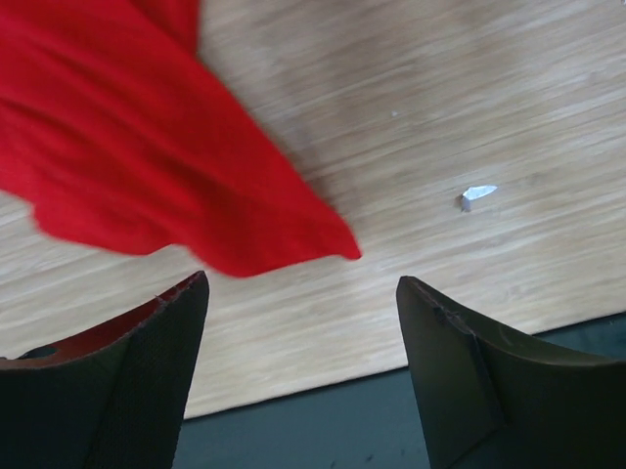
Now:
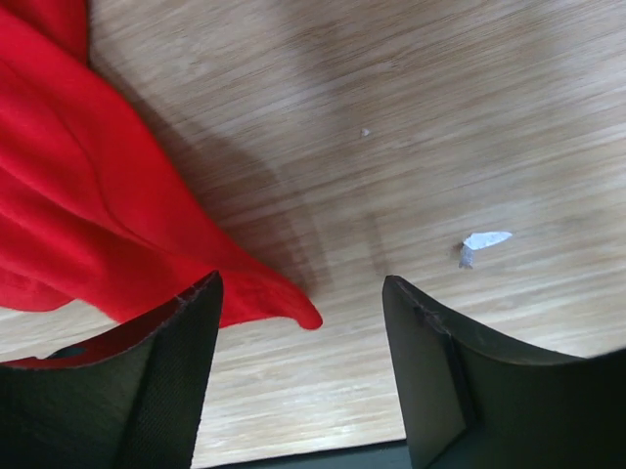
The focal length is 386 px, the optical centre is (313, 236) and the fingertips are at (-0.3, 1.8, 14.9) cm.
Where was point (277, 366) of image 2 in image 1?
[321, 302]
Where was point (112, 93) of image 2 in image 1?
[214, 82]
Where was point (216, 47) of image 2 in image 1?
[291, 53]
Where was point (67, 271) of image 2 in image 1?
[178, 213]
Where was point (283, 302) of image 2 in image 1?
[332, 244]
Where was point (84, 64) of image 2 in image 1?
[199, 62]
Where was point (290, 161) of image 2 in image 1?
[341, 134]
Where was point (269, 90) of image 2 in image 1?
[326, 84]
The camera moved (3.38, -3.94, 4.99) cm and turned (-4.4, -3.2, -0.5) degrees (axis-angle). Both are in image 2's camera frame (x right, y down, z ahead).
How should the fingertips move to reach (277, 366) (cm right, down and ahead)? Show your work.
Same point in image 1: (321, 302)
Lens distortion: small
With the camera's turn undone = (321, 302) rotated by (4.4, 3.2, 0.5) degrees = (342, 272)
Disparity in y = 272 - 366 = -94 px
Pixels from centre = 272 - 236 = 36 px
Depth = (focal length * move down - pixels from centre * move ahead) / disparity = (386 * (-3.94) - 36 * 4.99) / (-94) = (-1520.84 - 179.64) / (-94) = -1700.48 / (-94) = 18.1 cm
Right of the camera = (x - centre x) * depth / focal length = (277 - 313) * 18.1 / 386 = -1.7 cm
Down from the camera = (y - centre y) * depth / focal length = (366 - 236) * 18.1 / 386 = 6.1 cm
Offset = (right, down, depth) - fingertips = (-1.7, 6.1, 18.1) - (-0.3, 1.8, 14.9) = (-1.4, 4.3, 3.2) cm
If I closed now, would that point be between the fingertips? no
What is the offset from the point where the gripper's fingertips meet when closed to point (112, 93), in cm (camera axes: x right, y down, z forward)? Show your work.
Same point in image 1: (214, 82)
Lens distortion: small
With the camera's turn undone = (214, 82) rotated by (4.4, 3.2, 0.5) degrees = (235, 48)
Disparity in x = 235 - 112 = 123 px
Pixels from centre = 235 - 313 = -78 px
Depth = (focal length * move right - pixels from centre * move ahead) / disparity = (386 * 3.38 - (-78) * 4.99) / 123 = (1304.68 - (-389.22)) / 123 = 1693.9 / 123 = 13.8 cm
Right of the camera = (x - centre x) * depth / focal length = (112 - 313) * 13.8 / 386 = -7.2 cm
Down from the camera = (y - centre y) * depth / focal length = (93 - 236) * 13.8 / 386 = -5.1 cm
Offset = (right, down, depth) - fingertips = (-7.2, -5.1, 13.8) - (-0.3, 1.8, 14.9) = (-6.9, -6.9, -1.1) cm
If I closed now, would that point be between the fingertips? no
